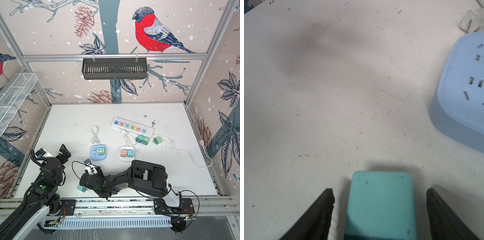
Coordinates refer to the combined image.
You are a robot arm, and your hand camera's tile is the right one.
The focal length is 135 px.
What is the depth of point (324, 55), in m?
0.182
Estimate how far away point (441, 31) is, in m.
0.176
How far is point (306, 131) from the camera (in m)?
0.135
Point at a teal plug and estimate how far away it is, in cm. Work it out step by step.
Location: (381, 205)
Edge pixels: (348, 205), (413, 205)
Span in pixels = 413 - 348 = 65 px
True span ~ 3.7 cm
Distance from the camera = focal length * true span / span in pixels = 135 * 3.7 / 65 = 7.7 cm
